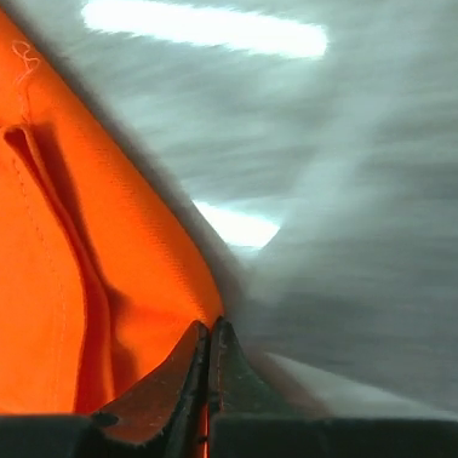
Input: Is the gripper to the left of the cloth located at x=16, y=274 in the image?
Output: No.
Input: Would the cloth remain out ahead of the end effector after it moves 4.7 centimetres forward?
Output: No.
